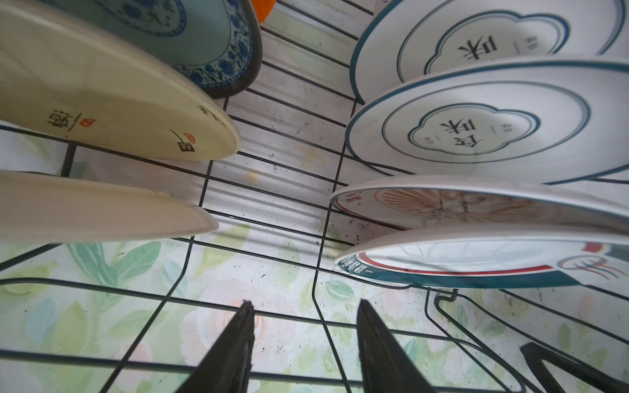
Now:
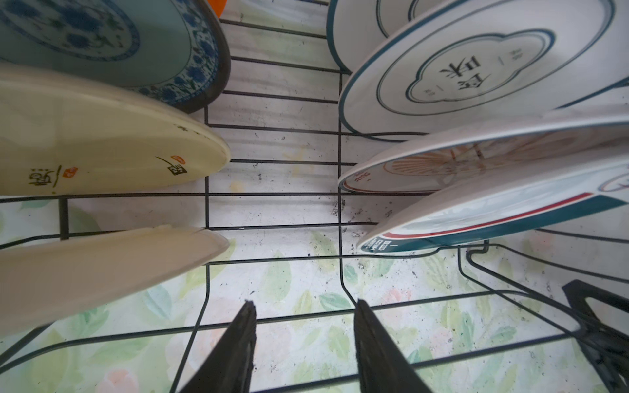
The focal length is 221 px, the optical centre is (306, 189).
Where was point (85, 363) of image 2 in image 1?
[104, 334]
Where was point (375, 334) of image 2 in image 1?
on the gripper
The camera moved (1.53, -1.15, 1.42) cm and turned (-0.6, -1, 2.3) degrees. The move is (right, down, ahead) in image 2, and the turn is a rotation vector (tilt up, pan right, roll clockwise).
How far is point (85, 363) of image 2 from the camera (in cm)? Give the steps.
Same point in image 1: (104, 334)
Lens distortion: small, but non-square pixels can throw off triangulation
Depth ≈ 18.5 cm
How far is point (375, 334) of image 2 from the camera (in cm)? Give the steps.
Same point in image 1: it moves with the camera, so can't triangulate
Depth ≈ 7.4 cm
